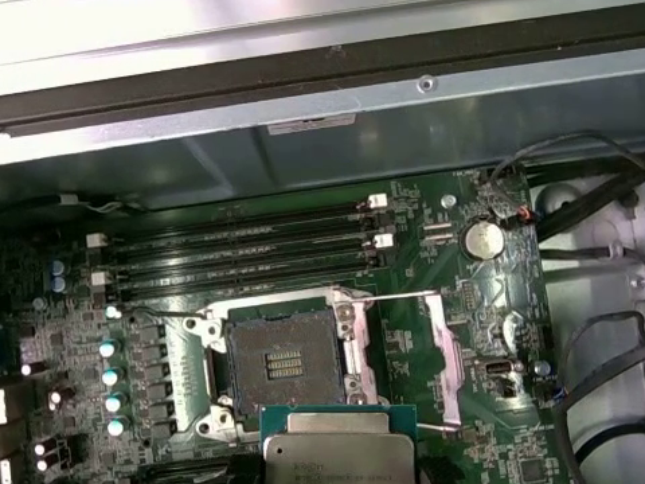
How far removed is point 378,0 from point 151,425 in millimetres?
273

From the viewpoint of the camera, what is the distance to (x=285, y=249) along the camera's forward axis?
28.6cm

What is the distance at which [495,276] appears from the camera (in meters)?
0.29

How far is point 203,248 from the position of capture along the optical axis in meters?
0.29

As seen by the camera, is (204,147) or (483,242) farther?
(483,242)

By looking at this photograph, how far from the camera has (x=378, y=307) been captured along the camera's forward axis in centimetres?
28.6

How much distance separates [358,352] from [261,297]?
5.9 centimetres

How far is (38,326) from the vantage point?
0.28 m

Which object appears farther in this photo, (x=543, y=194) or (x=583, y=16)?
(x=543, y=194)

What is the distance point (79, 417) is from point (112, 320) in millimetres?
55

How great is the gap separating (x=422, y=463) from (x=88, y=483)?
21.7cm

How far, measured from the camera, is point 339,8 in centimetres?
31.4

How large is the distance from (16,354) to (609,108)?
30.5cm

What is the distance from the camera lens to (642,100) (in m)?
0.19

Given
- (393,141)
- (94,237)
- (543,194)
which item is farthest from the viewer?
(543,194)

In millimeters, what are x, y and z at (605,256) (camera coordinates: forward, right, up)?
(303, 159, -8)

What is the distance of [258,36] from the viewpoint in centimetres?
31.3

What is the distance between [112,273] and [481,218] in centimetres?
20.0

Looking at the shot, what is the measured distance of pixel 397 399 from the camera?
0.925ft

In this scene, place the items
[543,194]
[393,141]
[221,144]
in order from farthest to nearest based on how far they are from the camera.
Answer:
[543,194] → [393,141] → [221,144]

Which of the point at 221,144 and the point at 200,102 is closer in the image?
the point at 200,102

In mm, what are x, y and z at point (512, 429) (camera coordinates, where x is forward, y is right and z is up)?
(281, 100, -99)

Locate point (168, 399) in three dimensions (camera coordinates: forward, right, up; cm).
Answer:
(28.0, -8.3, -8.5)
